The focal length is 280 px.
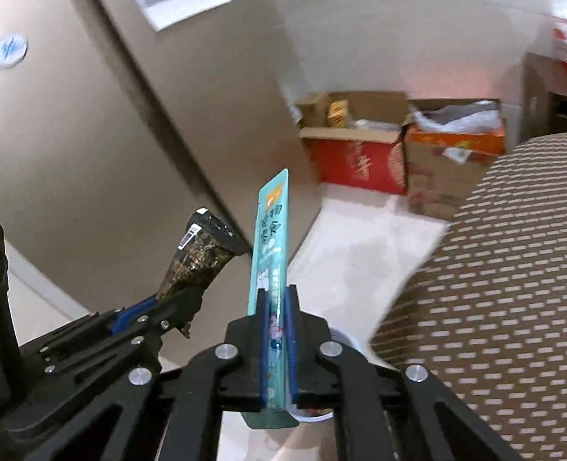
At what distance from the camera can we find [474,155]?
72.8 cm

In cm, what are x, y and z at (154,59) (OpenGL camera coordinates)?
(-29.9, 40.2, -50.8)

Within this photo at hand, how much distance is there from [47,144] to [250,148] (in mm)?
593

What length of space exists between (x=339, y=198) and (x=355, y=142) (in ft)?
1.010

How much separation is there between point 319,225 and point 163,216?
74.7 centimetres

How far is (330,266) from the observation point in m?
1.075

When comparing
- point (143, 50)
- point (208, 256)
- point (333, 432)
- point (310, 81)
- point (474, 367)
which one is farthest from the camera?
point (310, 81)

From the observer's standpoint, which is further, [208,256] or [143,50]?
[143,50]

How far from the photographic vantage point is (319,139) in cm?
115.3

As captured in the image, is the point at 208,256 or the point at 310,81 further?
the point at 310,81

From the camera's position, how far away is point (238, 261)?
905mm

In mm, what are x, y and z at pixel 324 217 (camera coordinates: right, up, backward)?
(189, 57, -1254)

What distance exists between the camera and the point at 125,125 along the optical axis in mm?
510

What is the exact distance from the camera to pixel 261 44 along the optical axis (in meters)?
0.766

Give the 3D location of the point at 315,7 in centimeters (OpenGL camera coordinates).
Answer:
(14.6, 93.7, -88.4)

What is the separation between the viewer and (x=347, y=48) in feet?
3.231

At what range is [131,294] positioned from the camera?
61.3cm

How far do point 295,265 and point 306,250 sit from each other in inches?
3.18

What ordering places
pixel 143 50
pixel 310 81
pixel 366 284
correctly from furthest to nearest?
1. pixel 310 81
2. pixel 366 284
3. pixel 143 50

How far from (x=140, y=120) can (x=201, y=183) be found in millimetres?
267

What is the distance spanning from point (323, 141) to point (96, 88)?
0.935 meters

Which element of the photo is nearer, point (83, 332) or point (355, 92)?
point (83, 332)

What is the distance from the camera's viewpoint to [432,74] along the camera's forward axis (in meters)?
0.857
